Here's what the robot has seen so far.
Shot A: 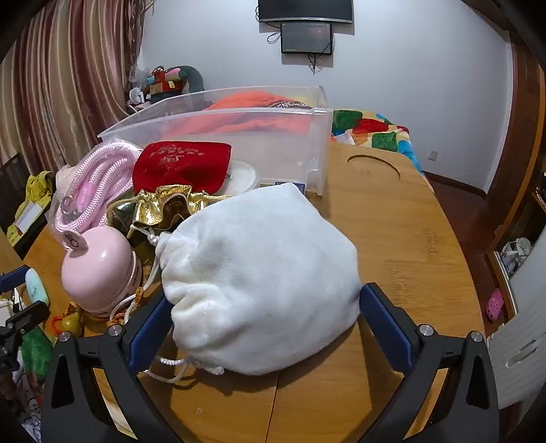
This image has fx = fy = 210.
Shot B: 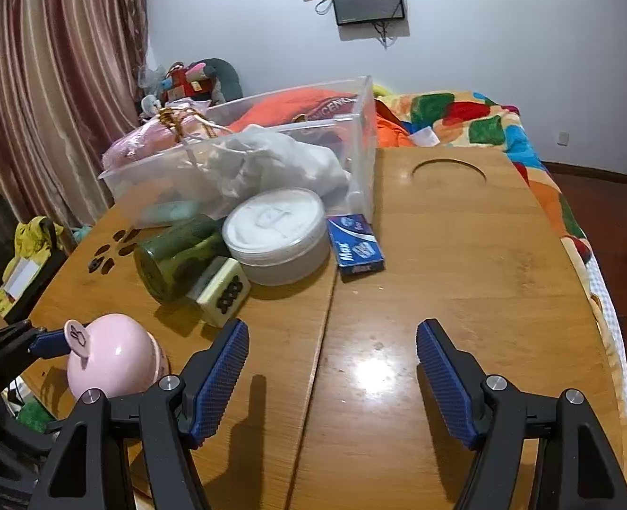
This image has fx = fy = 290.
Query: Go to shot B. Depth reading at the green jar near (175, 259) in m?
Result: about 0.154 metres
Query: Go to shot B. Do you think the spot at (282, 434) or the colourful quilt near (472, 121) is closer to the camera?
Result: the spot at (282, 434)
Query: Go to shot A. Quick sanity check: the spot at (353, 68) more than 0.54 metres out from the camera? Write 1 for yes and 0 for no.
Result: 1
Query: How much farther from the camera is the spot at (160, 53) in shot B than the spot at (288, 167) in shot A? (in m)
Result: 1.497 metres
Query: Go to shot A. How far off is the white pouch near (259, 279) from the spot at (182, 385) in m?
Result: about 0.074 metres
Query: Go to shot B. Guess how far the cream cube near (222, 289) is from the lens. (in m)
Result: about 0.153 metres
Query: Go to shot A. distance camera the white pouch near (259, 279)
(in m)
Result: about 0.078 metres
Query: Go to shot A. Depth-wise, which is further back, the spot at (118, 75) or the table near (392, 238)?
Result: the spot at (118, 75)
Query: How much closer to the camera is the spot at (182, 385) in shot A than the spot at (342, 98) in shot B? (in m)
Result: 0.204 metres
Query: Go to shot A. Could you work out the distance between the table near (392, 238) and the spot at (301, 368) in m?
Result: about 0.119 metres
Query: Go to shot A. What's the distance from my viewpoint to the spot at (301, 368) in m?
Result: about 0.088 metres
